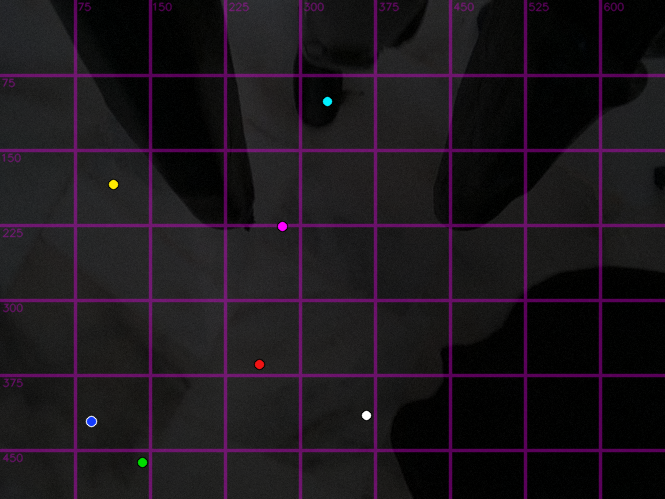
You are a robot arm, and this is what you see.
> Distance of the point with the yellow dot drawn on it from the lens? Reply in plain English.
The point with the yellow dot drawn on it lies at roughly 60.7 cm from the camera.
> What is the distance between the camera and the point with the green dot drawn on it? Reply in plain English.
The camera is separated from the point with the green dot drawn on it by 66.1 cm.
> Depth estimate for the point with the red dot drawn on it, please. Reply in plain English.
Judging by eye, the point with the red dot drawn on it is 65.3 cm from the camera.
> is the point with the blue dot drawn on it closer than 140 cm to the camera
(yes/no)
yes
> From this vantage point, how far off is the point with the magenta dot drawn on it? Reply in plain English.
Relative to the camera, the point with the magenta dot drawn on it sits at a depth of 62.8 cm.
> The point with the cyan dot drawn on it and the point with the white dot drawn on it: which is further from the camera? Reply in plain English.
As for the point with the cyan dot drawn on it and the point with the white dot drawn on it, the farther away is the point with the white dot drawn on it.
